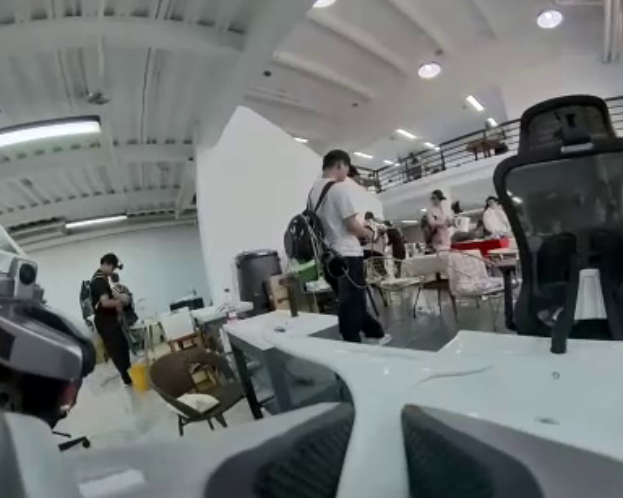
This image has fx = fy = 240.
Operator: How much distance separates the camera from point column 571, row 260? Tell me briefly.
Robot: It's about 0.5 metres away.
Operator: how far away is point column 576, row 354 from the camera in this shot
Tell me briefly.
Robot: It's about 0.3 metres away.
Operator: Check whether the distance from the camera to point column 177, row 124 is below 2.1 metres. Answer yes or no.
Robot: no
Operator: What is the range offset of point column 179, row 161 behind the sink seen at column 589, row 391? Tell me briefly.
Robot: 3.0 metres farther.
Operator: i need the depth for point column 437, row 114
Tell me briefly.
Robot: The depth is 5.4 metres.
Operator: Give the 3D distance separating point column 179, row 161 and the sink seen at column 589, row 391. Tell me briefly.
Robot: About 4.0 metres apart.
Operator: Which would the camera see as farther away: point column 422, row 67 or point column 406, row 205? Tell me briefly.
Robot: It's point column 406, row 205.
